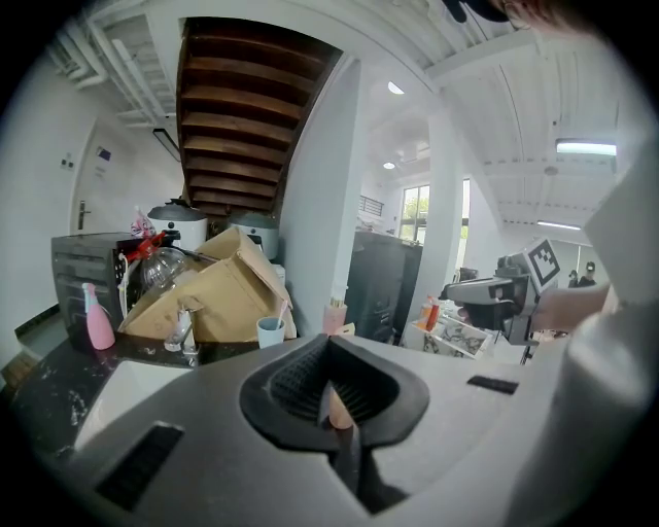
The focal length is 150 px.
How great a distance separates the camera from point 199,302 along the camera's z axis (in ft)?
1.214

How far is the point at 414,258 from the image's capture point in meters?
1.313

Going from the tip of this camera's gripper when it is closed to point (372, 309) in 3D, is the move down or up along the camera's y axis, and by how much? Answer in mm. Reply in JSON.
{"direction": "down", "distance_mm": 309}

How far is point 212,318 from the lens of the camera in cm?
40.1

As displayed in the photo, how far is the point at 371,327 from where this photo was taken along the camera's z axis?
1.099 meters

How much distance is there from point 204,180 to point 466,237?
6624 millimetres

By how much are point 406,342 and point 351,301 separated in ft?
1.531

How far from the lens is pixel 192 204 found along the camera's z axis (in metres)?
1.764

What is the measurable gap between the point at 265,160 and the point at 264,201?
2.504 ft

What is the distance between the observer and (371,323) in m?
1.089

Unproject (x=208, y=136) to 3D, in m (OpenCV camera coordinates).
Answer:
(-1.309, -1.340, 1.155)

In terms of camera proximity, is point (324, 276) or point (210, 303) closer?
point (210, 303)

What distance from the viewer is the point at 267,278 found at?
44.4cm

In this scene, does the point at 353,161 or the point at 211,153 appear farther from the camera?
the point at 211,153

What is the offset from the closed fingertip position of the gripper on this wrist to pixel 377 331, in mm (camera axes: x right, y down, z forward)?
(377, 527, 1034)

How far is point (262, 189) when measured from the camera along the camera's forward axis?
6.571ft

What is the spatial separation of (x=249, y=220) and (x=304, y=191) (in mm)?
595

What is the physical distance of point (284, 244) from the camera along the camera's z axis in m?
2.073

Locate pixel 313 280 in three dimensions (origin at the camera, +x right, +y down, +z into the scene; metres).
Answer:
(-0.110, 0.148, 1.082)

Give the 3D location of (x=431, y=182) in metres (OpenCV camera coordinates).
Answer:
(0.923, -0.692, 1.161)

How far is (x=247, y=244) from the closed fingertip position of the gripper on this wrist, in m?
0.535

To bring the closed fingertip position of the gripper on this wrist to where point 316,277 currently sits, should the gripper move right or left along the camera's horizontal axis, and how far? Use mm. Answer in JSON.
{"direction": "left", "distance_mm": 93}

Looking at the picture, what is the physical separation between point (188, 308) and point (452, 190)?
168.2 cm

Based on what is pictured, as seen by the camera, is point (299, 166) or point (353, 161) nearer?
point (353, 161)

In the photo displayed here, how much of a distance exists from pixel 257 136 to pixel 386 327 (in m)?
2.252

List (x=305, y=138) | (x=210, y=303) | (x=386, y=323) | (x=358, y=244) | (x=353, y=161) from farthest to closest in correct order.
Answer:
(x=305, y=138)
(x=386, y=323)
(x=358, y=244)
(x=353, y=161)
(x=210, y=303)

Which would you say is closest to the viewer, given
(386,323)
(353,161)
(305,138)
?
(353,161)
